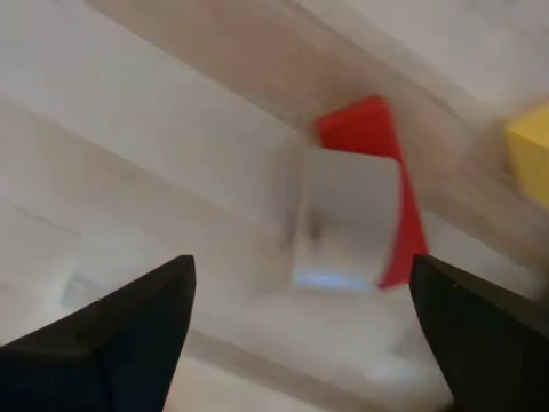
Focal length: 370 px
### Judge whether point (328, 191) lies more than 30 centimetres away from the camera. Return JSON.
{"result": false}

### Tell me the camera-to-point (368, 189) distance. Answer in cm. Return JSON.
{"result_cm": 12.3}

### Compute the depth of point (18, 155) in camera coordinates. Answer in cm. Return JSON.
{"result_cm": 14.5}

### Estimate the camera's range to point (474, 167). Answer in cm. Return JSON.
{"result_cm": 15.2}

